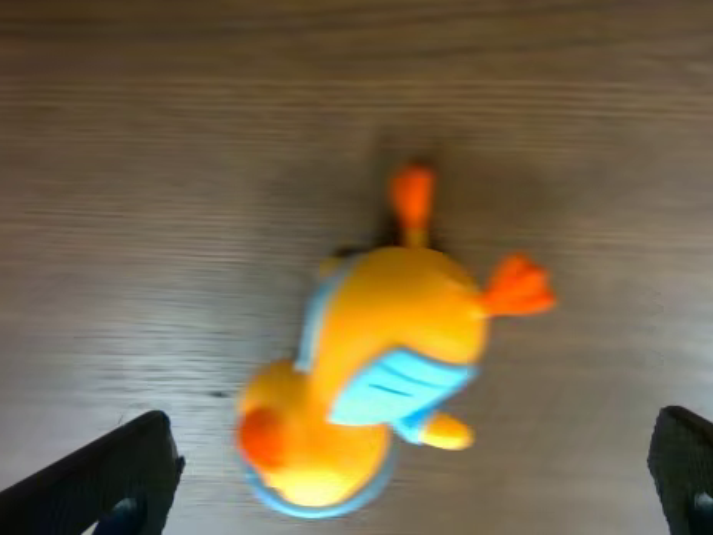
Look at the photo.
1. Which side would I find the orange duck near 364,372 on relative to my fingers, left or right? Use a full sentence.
Relative to the end effector, the orange duck near 364,372 falls on the left.
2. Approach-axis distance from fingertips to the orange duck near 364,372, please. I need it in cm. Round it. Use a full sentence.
In the pointing direction, the distance still to close between the jaws and the orange duck near 364,372 is 4 cm.
